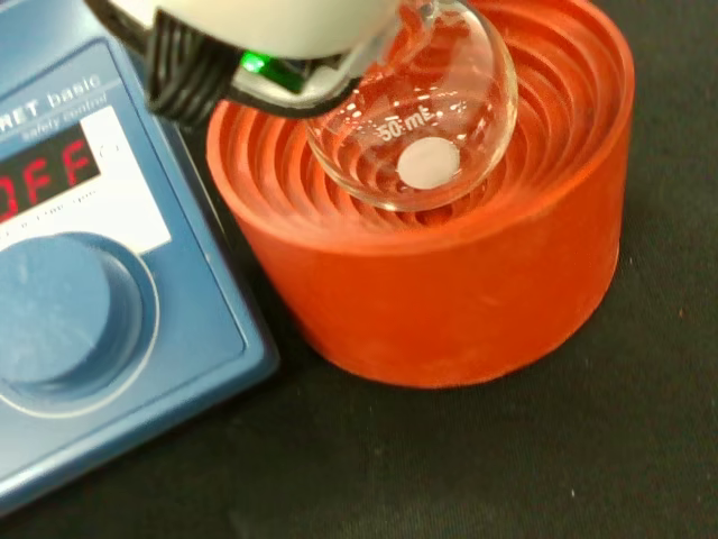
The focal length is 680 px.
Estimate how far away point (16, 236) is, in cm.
16.0
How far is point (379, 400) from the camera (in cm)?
16.6
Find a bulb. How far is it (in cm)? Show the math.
Location: (422, 131)
Endpoints: (357, 196), (495, 30)
Size in pixels = √((495 − 357)² + (196 − 30)²) = 216 px
Real size ≈ 4.5 cm
Depth = focal length × real size ÷ size in pixels = 680 × 4.5 ÷ 216 = 14.2 cm
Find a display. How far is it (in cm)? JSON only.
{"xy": [36, 174], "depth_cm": 16.5}
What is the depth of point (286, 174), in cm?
16.7
